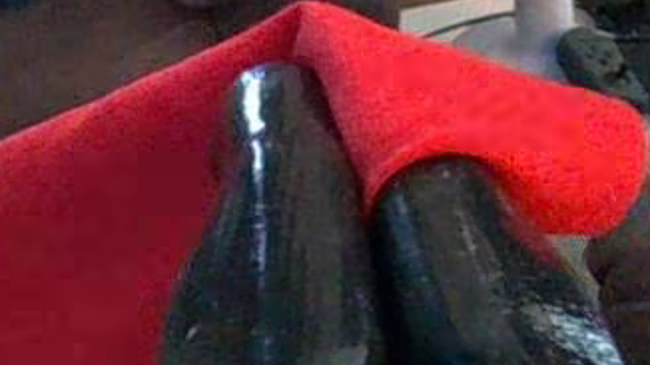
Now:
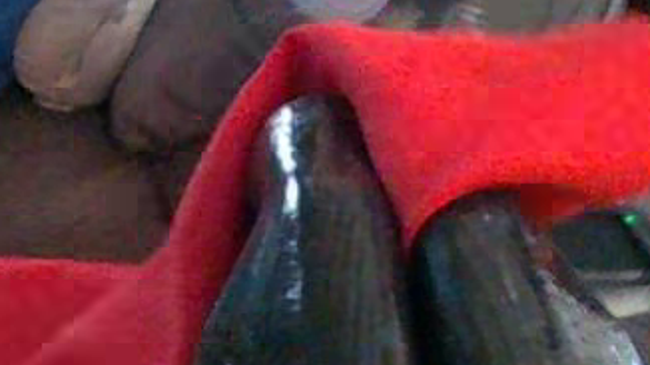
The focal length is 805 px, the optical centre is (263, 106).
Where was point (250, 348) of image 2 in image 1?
on the gripper
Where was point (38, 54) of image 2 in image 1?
out of view
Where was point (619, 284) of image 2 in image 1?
out of view
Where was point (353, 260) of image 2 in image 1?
on the gripper
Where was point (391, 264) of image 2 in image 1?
on the gripper
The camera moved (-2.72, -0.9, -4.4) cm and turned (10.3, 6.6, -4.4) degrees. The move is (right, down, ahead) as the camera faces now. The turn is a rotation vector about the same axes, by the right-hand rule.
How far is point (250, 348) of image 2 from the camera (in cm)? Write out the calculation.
In image 1: it moves with the camera, so can't triangulate
Depth: about 5.7 cm
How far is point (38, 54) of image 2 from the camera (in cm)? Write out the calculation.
In image 1: out of view, so can't triangulate
Depth: about 101.5 cm
